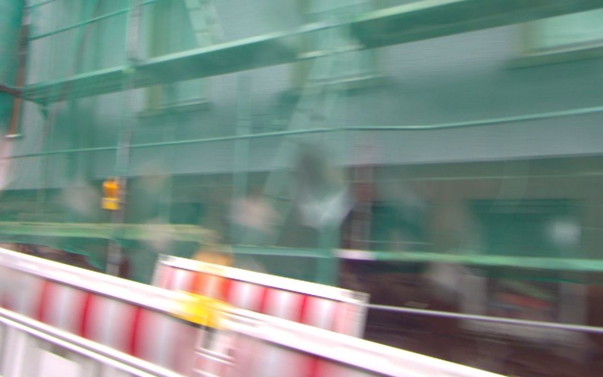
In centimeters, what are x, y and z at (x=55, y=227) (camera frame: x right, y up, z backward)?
(-317, -49, -620)

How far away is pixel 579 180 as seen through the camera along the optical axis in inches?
165

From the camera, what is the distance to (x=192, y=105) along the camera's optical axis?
21.8ft

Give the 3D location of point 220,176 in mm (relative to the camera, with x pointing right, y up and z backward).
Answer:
(-969, 128, -5872)

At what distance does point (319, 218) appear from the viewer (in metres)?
5.14

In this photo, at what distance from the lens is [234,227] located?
16.4 feet

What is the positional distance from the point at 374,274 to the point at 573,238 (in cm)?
180

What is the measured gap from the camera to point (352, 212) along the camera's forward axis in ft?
17.9

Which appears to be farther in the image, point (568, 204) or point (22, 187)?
point (22, 187)

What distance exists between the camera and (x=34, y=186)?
251 inches

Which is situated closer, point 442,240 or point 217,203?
point 442,240

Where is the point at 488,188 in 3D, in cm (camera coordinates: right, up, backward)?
(165, -1, -453)

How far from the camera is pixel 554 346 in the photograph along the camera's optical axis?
433 centimetres

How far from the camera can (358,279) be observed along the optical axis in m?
4.77

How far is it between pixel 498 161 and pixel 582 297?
4.17 feet

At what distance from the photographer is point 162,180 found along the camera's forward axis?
6125mm

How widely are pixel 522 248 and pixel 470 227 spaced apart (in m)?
0.53

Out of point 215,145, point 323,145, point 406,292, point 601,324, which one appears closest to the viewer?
point 601,324

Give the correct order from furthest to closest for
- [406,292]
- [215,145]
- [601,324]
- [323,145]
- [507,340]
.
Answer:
[215,145], [323,145], [406,292], [507,340], [601,324]

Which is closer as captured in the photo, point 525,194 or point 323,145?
point 525,194

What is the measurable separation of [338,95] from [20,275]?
5596mm

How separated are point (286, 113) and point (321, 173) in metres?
1.02

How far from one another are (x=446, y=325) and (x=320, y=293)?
1.30 metres
